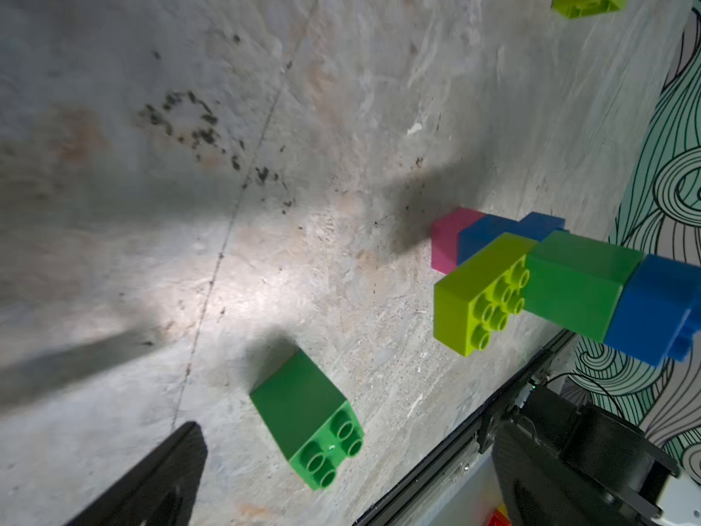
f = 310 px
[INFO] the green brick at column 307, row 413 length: 4.9 cm
